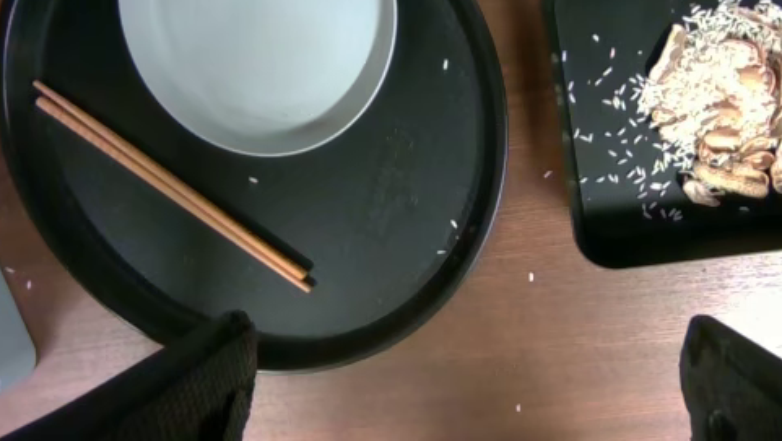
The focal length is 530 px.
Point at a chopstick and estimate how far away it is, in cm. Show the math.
Location: (56, 106)
Edge pixels: (42, 96), (302, 278)
Apparent size = sqrt((302 - 42)**2 + (278 - 96)**2) = 317 px
Physical size ~ 23.3 cm
Depth = focal length * physical size / apparent size = 530 * 23.3 / 317 = 39.0 cm
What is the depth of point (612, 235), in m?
0.36
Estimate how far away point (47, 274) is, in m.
0.42
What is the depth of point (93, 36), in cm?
37.3
